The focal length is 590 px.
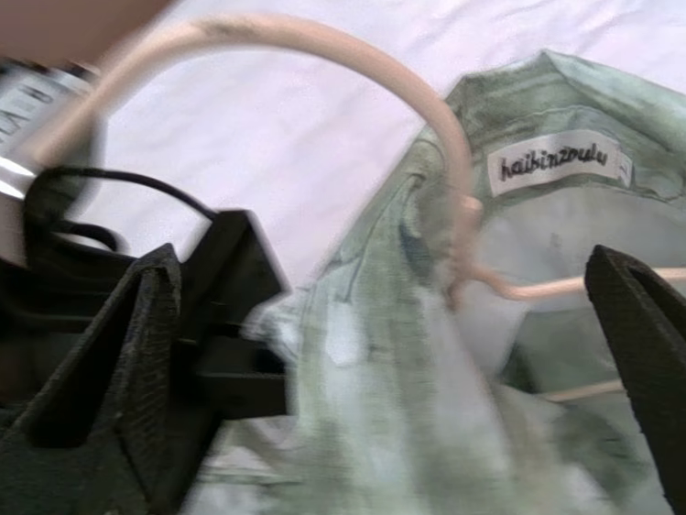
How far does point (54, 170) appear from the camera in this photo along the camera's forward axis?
17.1 centimetres

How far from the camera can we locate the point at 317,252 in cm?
54.5

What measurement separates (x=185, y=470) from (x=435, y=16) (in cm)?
52.0

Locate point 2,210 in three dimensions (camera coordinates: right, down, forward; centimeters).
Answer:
(-9.3, -1.3, 15.9)

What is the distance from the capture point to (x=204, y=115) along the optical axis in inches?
26.82

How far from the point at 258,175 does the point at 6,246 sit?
1.466 feet

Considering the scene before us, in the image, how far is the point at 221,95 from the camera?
2.242 feet

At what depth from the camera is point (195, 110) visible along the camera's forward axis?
0.692 m

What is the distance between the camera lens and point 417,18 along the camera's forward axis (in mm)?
599

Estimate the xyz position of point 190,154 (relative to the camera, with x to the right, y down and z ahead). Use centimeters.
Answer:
(-17.2, -11.5, 66.7)

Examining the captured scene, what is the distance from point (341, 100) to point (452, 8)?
140mm

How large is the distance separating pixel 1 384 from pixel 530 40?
0.496 metres

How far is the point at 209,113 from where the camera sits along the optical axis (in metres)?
0.680

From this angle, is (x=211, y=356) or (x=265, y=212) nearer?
(x=211, y=356)

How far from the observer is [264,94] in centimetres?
65.3
